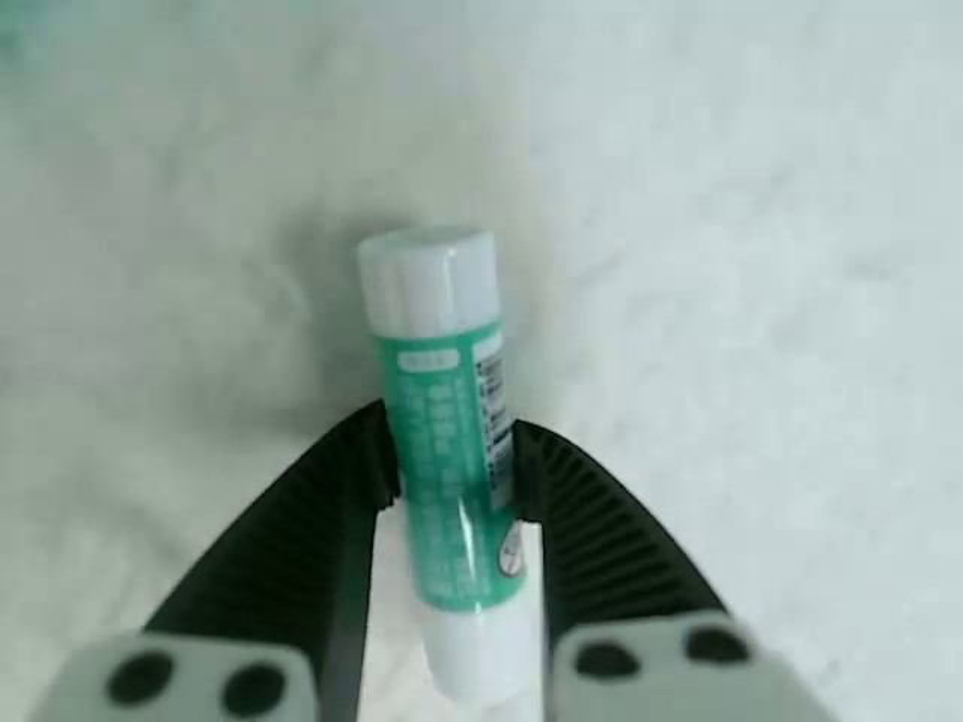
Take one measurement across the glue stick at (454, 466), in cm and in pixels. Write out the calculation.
Actual size ≈ 2.1 cm
Endpoints: (400, 472), (511, 460)
Size in pixels = √((511 - 400)² + (472 - 460)²) = 112 px
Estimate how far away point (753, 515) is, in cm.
16.1
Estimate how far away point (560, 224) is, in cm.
14.0
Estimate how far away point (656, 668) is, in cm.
7.5
